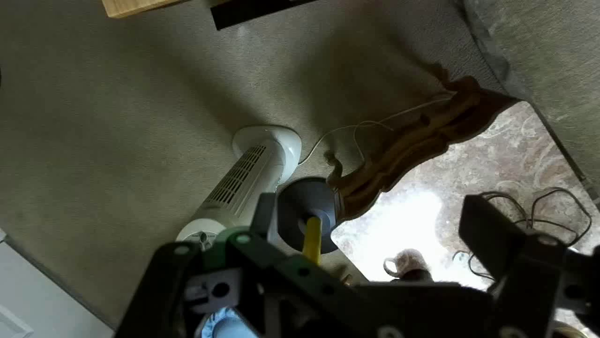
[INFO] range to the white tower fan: 1131 mm
